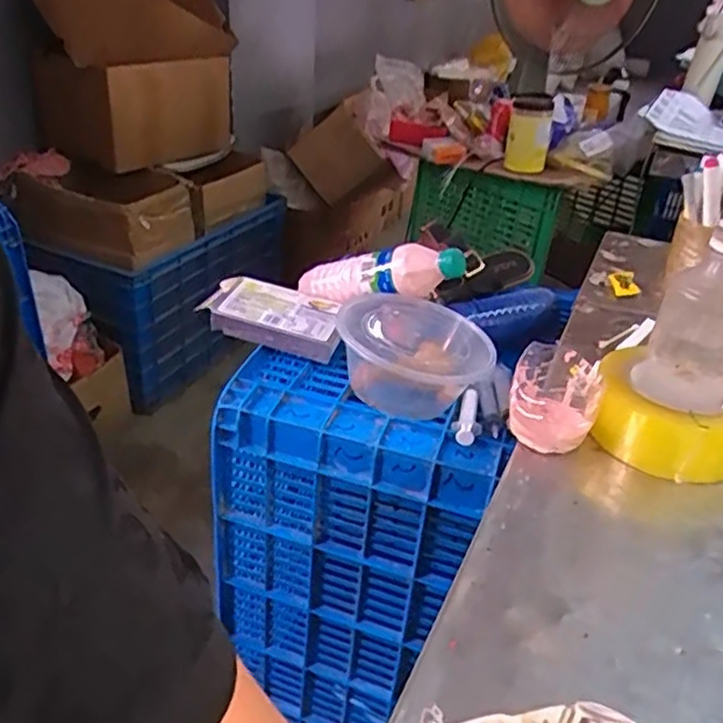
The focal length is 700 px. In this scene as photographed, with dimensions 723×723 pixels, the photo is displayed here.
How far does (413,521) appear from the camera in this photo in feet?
2.389

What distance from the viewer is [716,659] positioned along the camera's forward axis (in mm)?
378

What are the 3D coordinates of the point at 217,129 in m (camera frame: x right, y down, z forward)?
(-0.421, -0.681, 2.045)

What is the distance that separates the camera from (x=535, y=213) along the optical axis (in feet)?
5.160

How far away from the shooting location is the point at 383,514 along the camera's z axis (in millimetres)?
739

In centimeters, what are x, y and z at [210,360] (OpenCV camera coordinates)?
(-41.7, -0.2, 192.9)

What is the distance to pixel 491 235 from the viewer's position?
1.772 m

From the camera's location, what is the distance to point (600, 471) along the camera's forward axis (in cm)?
51.7

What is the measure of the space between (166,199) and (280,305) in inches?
38.98

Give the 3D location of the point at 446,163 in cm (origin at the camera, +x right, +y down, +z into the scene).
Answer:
(18.5, -42.9, 150.7)

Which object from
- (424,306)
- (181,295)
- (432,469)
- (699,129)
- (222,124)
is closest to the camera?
(432,469)

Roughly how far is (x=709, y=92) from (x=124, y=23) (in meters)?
1.357

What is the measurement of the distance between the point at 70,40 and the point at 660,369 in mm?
1512

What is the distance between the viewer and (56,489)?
0.660ft

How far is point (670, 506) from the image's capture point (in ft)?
1.611

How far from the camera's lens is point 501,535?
455 mm

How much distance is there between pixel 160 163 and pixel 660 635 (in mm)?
1670

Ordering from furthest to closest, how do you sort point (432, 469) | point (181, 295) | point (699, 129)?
point (181, 295)
point (699, 129)
point (432, 469)

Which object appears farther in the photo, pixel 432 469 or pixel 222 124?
pixel 222 124

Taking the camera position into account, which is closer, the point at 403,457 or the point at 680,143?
the point at 403,457

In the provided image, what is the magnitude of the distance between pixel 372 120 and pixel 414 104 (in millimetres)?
838

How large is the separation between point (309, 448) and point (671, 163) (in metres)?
1.043

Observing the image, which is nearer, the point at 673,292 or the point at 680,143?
the point at 673,292
